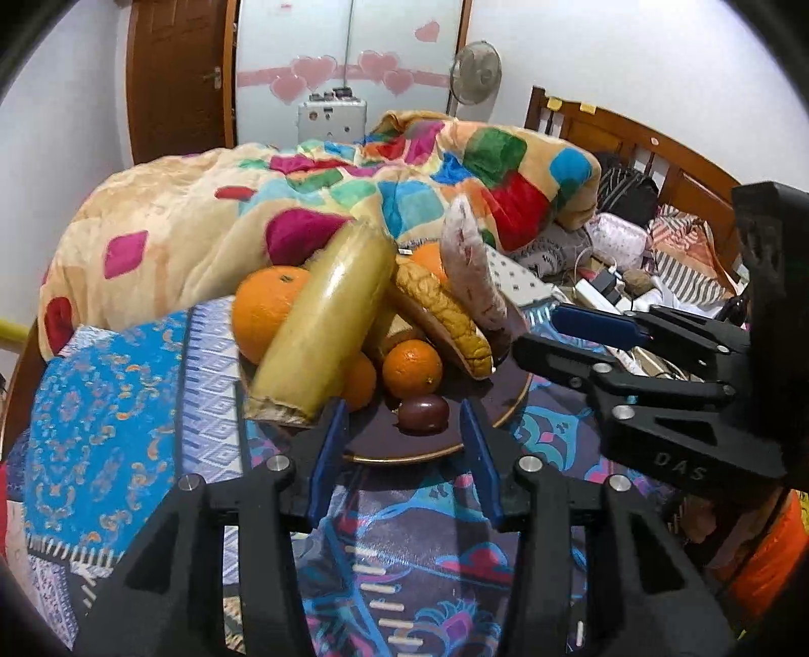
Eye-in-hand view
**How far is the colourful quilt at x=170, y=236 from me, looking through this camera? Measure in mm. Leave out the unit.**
361

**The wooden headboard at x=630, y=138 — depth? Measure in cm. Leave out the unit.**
85.1

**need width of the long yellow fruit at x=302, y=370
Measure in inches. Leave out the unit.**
1.4

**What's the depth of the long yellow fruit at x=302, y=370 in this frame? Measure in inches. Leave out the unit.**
4.5

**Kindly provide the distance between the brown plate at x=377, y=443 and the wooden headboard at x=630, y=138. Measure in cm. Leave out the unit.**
144.4

